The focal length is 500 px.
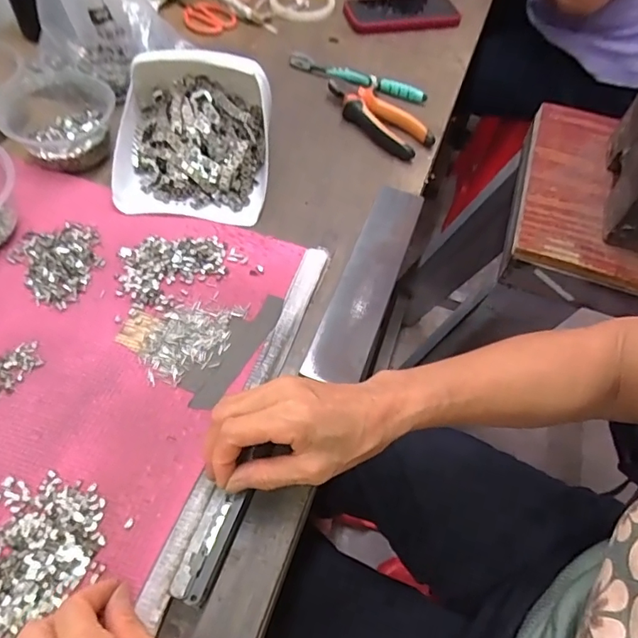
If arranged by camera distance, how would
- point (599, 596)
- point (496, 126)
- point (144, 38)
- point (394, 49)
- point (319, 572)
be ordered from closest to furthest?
point (599, 596) < point (319, 572) < point (144, 38) < point (394, 49) < point (496, 126)

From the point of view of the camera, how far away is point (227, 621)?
32.2 cm

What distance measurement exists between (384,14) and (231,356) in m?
0.699

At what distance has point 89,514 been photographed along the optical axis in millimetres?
337

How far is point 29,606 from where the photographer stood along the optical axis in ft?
0.995

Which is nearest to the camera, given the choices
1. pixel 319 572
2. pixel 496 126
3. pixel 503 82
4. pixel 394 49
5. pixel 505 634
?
pixel 505 634

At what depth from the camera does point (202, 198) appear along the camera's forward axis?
1.674 ft

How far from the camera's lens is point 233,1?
722mm

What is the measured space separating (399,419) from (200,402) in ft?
0.511

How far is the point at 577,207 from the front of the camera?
61.2cm

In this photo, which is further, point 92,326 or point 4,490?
point 92,326

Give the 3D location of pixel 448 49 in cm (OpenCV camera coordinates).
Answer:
(18.5, -38.6, 73.2)

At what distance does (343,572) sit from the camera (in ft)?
1.813

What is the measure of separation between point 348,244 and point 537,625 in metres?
0.360

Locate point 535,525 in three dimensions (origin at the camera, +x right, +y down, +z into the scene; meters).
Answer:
(0.209, 0.200, 0.488)

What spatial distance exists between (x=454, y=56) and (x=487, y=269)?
0.447 metres

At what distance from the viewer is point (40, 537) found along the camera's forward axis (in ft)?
1.066

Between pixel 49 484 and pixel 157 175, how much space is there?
312 mm

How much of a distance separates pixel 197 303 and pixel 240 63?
10.13 inches

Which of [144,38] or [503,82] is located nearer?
[144,38]

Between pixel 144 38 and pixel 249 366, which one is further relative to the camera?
pixel 144 38

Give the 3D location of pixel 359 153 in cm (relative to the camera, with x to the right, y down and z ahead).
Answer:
(4.7, -19.1, 58.8)

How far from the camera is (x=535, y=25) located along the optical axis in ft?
3.320
